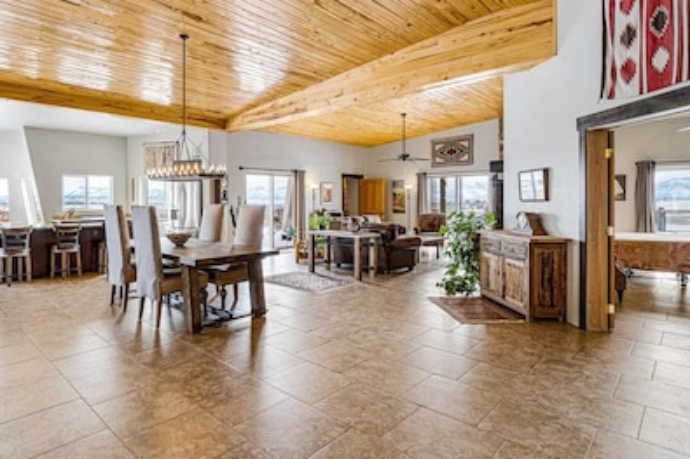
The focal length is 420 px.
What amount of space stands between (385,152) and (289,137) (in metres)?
3.32

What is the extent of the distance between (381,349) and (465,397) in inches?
36.4

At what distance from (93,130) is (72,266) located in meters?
3.36

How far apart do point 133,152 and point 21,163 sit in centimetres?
266

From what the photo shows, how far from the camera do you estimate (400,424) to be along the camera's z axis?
2474 millimetres

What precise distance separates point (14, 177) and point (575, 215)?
11490mm

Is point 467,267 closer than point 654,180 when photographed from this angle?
Yes

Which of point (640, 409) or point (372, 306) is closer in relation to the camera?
point (640, 409)

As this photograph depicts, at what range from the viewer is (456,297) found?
5616 mm

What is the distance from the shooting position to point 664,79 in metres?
3.30

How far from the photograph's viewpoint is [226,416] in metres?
2.48

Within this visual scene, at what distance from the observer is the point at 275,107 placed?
7315mm

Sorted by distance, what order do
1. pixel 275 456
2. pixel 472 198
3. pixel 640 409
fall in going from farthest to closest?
pixel 472 198
pixel 640 409
pixel 275 456

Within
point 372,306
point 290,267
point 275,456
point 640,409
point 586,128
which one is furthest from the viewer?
point 290,267

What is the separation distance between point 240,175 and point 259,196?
3.19 ft

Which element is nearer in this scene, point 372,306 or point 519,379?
point 519,379

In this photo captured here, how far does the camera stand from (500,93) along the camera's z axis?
26.9ft

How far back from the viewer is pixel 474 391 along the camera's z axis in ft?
9.63

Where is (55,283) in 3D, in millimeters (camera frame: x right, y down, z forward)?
(-4324, 790, 5908)

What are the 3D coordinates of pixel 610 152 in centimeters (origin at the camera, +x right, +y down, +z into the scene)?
(249, -76, 430)

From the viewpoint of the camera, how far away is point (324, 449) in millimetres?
2206

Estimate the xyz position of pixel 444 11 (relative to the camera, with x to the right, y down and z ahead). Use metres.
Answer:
(1.00, -2.28, 4.38)

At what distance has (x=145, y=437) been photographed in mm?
2222
